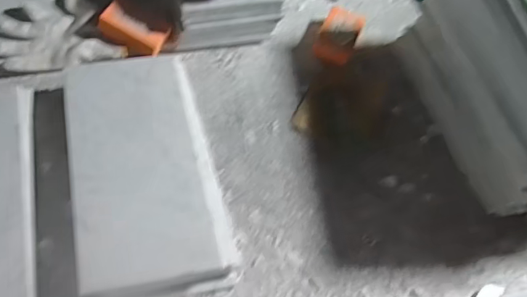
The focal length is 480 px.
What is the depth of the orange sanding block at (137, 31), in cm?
70.2
